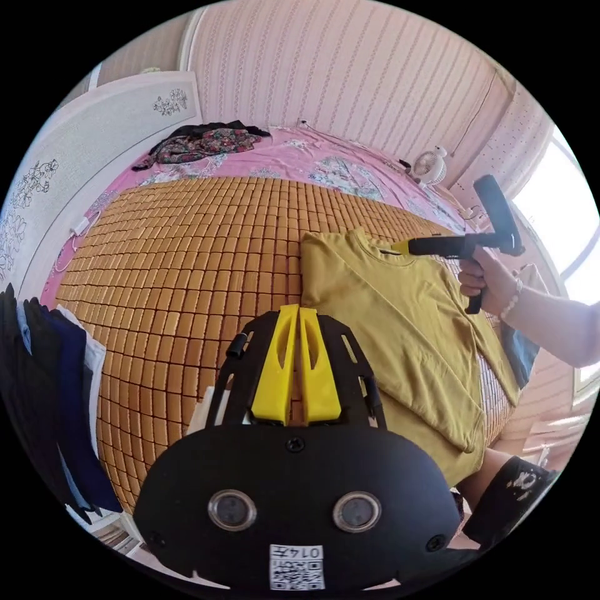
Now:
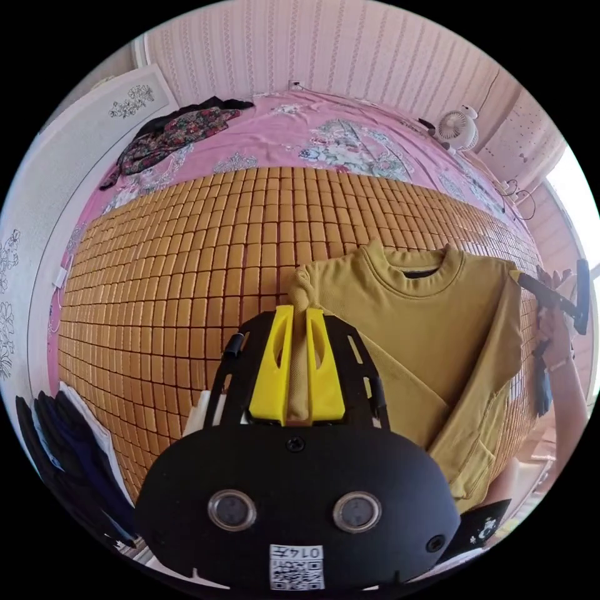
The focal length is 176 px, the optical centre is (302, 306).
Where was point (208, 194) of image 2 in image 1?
[246, 188]
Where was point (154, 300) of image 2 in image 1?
[203, 239]
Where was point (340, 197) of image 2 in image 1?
[336, 204]
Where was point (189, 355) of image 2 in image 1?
[231, 271]
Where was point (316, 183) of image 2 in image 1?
[320, 195]
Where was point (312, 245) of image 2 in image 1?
[319, 224]
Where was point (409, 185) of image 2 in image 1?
[382, 204]
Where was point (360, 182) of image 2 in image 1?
[348, 198]
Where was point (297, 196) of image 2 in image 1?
[309, 199]
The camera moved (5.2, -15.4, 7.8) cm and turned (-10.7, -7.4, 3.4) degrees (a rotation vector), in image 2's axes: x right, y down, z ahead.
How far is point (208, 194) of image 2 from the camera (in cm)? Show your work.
In image 1: (246, 188)
Lens distortion: too large to triangulate
Estimated depth ~ 24.6 cm
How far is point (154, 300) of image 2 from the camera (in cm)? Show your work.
In image 1: (203, 239)
Lens distortion: too large to triangulate
Estimated depth ~ 19.2 cm
